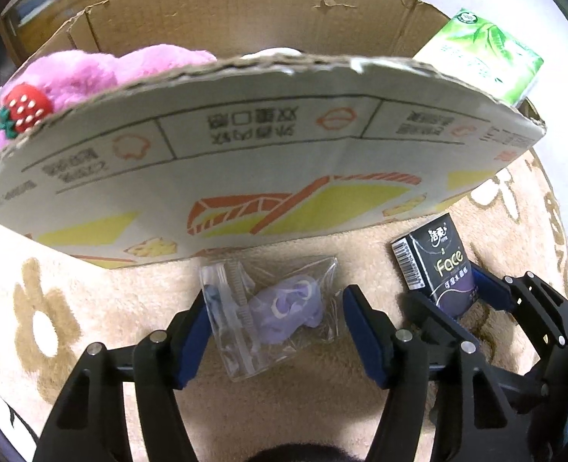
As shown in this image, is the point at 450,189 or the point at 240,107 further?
the point at 450,189

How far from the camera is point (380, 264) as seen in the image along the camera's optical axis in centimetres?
13.4

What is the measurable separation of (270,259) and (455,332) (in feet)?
0.351

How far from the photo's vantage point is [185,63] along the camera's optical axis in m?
0.065

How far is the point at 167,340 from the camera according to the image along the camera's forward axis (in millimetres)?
71

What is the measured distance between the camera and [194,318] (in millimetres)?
87

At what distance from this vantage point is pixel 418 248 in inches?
4.47

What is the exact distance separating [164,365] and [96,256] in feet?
0.216

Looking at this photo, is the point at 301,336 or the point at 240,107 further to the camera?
the point at 301,336

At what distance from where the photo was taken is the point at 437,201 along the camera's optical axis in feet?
0.383

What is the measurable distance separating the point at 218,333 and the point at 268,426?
0.064 metres

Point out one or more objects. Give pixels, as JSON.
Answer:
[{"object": "clear bag", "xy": [288, 310]}]

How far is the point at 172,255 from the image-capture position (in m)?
0.110

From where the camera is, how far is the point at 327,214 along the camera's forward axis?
0.099m

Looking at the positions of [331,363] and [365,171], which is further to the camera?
[331,363]

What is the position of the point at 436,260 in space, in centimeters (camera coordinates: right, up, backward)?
(8.6, -1.7, -11.2)

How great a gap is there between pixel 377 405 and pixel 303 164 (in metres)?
0.140

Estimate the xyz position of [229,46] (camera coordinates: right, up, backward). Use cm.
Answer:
(-3.9, 13.4, -12.9)
